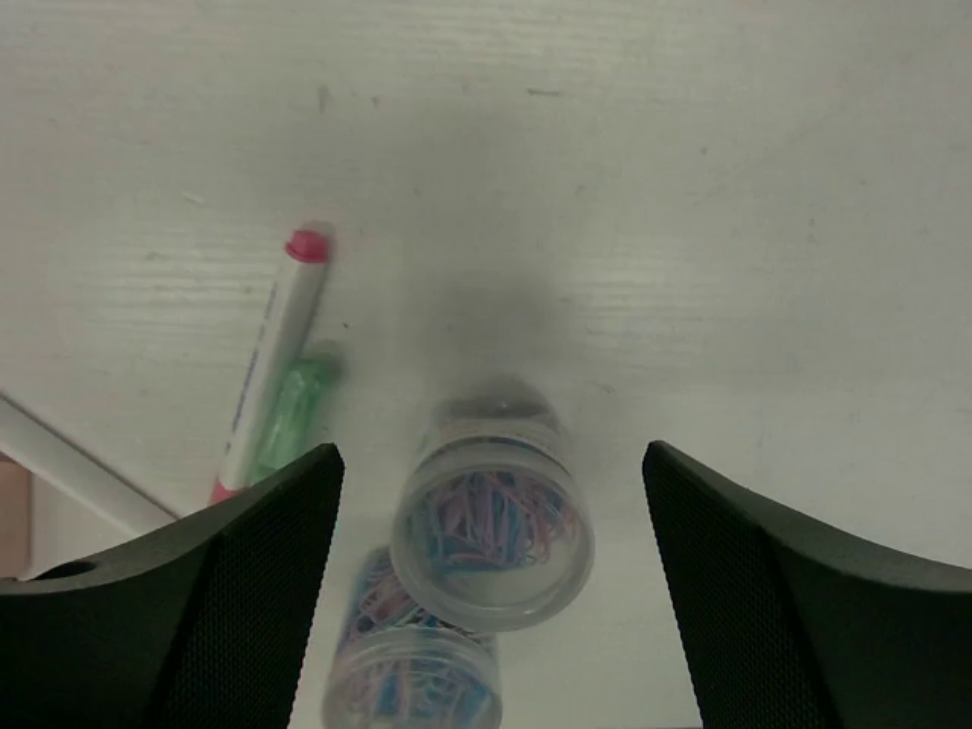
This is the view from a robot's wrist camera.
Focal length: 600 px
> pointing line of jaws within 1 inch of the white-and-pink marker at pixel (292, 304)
No.
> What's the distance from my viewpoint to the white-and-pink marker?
7.2 inches.
